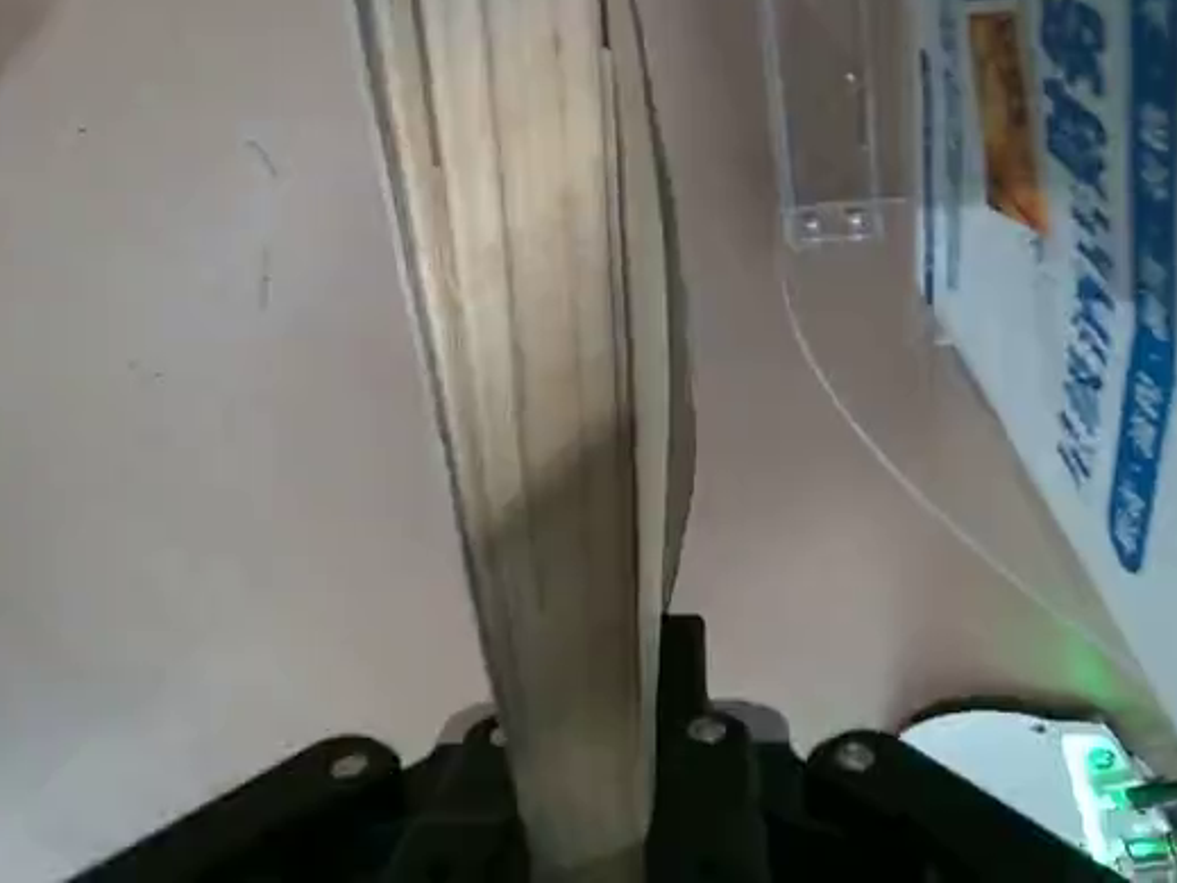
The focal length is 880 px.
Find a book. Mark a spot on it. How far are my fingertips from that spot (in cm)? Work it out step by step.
Where the fingertips would meet: pixel (635, 650), depth ≈ 15.6 cm
Book: pixel (534, 362), depth ≈ 8.5 cm
Forward = object depth − fingertip depth = 8.5 − 15.6 = -7.1 cm
Right of the fingertips ≈ -0.6 cm
Down from the fingertips ≈ -5.3 cm
Total distance = √(forward² + right² + down²) = √((-7.1)² + (-0.6)² + (-5.3)²) = 8.9 cm
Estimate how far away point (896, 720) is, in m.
0.636
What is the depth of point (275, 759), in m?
0.816
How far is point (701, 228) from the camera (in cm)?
42.9
